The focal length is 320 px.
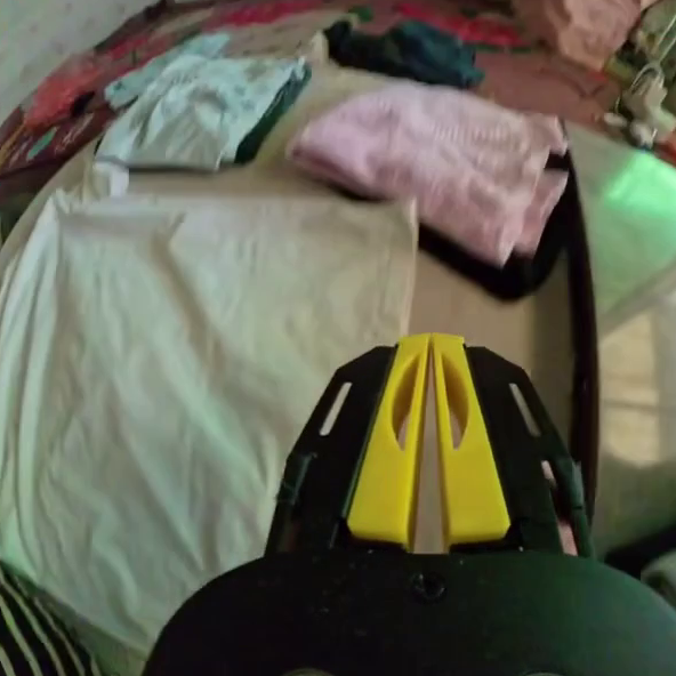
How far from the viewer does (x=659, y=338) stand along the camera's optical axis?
215 mm

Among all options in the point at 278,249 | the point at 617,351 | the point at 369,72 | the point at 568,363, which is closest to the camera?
the point at 617,351

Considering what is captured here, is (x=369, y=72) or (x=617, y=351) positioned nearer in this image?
(x=617, y=351)

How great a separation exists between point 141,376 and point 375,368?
1.062ft

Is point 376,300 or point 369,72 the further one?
point 369,72

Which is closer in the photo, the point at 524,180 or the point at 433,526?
the point at 433,526

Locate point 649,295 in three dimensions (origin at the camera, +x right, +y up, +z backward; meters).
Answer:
(0.328, 0.051, -0.232)

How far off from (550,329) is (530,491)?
11.61 inches

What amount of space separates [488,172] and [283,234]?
0.826 feet

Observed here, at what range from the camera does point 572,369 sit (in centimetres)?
26.6

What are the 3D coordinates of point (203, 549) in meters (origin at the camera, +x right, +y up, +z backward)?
(-0.136, -0.189, -0.254)

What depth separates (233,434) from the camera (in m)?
0.29

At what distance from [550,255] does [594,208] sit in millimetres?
87

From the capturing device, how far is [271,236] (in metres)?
0.37

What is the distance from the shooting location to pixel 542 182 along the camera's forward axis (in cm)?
30.0

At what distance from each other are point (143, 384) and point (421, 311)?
1.000 feet

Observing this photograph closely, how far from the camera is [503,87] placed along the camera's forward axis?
0.57m

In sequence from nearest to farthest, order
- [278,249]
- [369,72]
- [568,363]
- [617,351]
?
[617,351] < [568,363] < [278,249] < [369,72]

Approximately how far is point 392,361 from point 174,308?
32.4 centimetres

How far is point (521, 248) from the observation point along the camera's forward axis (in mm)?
287

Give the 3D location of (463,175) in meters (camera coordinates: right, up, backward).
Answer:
(0.129, 0.183, -0.309)

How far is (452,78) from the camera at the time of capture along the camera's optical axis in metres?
0.50

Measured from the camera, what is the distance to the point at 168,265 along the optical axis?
1.232 feet
